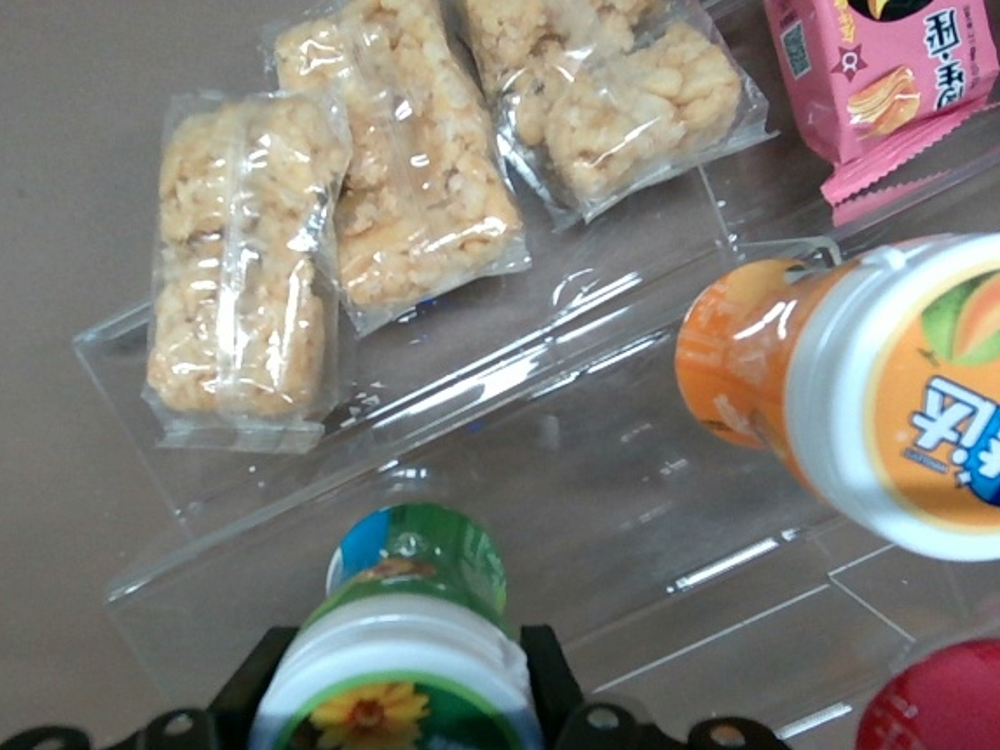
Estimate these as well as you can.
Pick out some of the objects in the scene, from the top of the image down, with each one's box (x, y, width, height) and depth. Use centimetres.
pink snack packet: [764, 0, 236, 206], 19.7 cm
wrapped rice cracker bar: [271, 0, 260, 335], 21.6 cm
wrapped rice cracker bar: [459, 0, 309, 222], 21.0 cm
wrapped rice cracker bar: [145, 94, 206, 358], 21.2 cm

